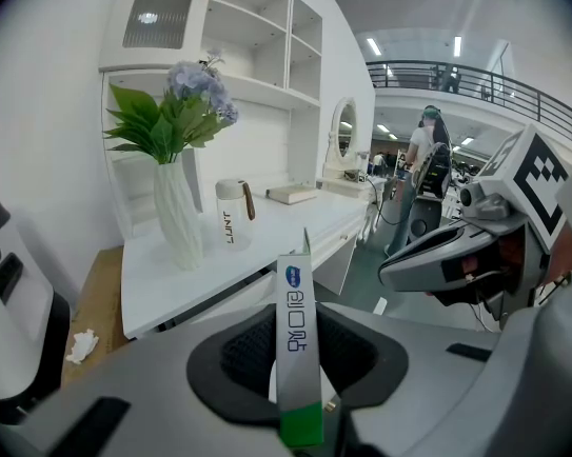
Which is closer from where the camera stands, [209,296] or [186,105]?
[186,105]

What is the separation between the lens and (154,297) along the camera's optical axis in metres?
0.227

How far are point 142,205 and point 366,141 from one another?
8.690 feet

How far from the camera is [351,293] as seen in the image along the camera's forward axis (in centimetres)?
117.5

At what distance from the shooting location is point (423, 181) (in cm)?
108.8

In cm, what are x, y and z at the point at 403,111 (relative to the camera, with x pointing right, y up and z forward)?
(308.9, 311.4, 304.2)

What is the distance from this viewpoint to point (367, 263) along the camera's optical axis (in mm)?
1517

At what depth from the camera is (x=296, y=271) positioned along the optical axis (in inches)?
4.18

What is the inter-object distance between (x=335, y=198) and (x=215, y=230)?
62.8cm

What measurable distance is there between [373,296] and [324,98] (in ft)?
5.659

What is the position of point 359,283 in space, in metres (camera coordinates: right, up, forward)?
(0.641, -0.483, 1.271)

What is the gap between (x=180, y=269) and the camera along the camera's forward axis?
299 millimetres

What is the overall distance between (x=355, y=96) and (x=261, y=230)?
205.9cm

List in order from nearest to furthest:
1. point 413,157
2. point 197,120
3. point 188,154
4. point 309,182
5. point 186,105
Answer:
point 186,105 < point 197,120 < point 188,154 < point 309,182 < point 413,157

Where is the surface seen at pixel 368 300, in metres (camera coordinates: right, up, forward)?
(0.647, -0.571, 1.109)

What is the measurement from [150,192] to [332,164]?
1.481m

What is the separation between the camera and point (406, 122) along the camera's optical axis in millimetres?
3393

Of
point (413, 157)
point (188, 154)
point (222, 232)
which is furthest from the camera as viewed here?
point (413, 157)

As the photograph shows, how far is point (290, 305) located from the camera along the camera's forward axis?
97mm

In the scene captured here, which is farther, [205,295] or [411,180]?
[411,180]

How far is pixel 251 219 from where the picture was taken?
34.6 centimetres

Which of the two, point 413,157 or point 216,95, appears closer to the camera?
point 216,95

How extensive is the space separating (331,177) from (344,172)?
0.137 meters
